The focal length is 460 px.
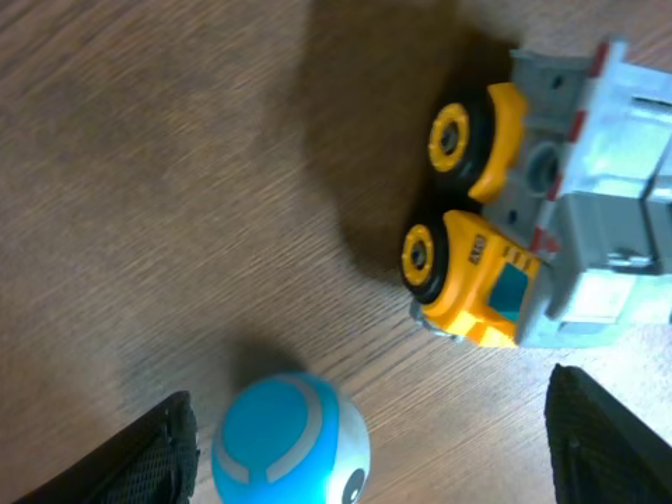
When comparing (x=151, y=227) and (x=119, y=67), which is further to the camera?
(x=151, y=227)

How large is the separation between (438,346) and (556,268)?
104 millimetres

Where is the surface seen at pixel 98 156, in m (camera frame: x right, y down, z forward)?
(-0.075, -0.030, 0.143)

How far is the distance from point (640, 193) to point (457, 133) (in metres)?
0.055

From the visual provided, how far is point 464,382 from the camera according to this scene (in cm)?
22.4

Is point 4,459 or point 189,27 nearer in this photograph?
point 189,27

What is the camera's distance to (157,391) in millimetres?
183

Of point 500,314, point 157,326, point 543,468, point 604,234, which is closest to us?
point 604,234

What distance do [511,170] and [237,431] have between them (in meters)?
0.124

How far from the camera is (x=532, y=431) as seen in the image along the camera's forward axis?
25.4cm

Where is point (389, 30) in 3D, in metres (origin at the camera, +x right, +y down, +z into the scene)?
(0.018, -0.073, 0.148)

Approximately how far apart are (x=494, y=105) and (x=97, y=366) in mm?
168

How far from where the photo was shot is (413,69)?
156 mm

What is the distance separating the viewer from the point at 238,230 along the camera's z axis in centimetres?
16.4

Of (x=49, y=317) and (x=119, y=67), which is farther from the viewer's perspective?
(x=49, y=317)

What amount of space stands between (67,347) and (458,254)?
0.144 m

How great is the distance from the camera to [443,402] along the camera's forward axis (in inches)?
8.89

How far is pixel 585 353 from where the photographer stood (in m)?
0.238

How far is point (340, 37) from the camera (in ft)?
0.478

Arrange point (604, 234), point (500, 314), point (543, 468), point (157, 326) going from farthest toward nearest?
point (543, 468) → point (157, 326) → point (500, 314) → point (604, 234)

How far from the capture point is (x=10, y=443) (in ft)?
0.580

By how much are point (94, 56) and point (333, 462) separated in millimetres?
146

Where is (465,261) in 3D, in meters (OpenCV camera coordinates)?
(0.041, 0.003, 0.144)
